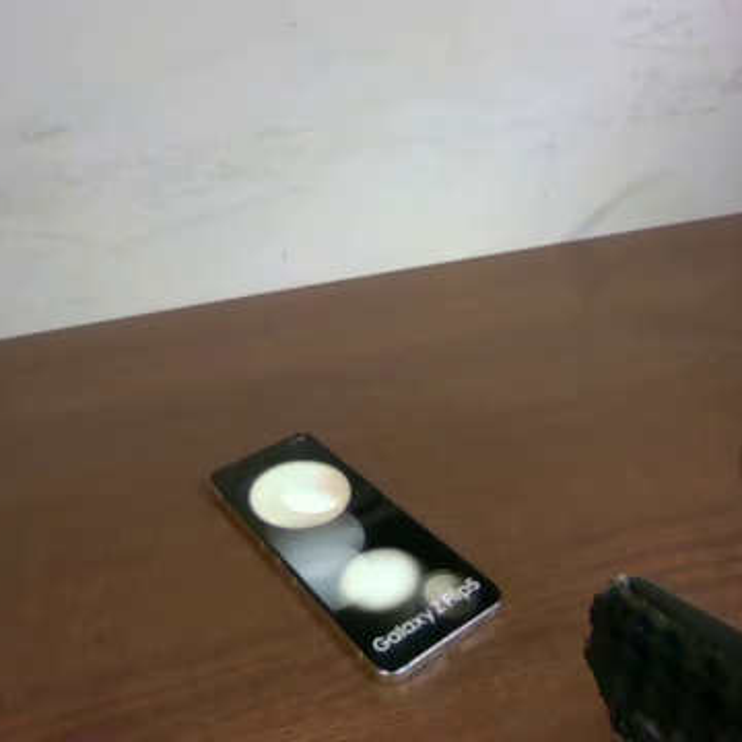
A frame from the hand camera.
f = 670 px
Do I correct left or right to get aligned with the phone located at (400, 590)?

right

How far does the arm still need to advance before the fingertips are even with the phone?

16.4 centimeters

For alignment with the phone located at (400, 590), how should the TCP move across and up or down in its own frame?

4.8 centimeters to the right; 15.6 centimeters down

